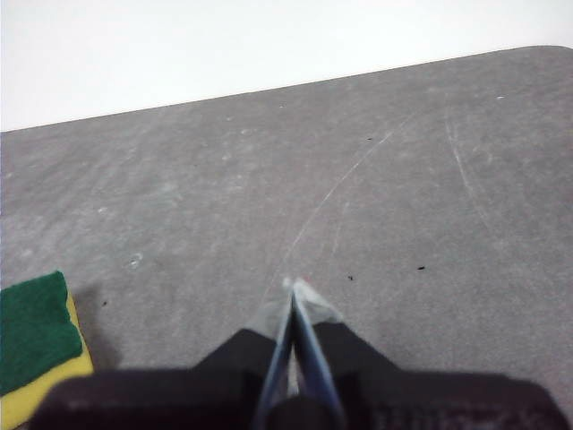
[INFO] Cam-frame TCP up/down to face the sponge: down
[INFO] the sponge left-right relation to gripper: left
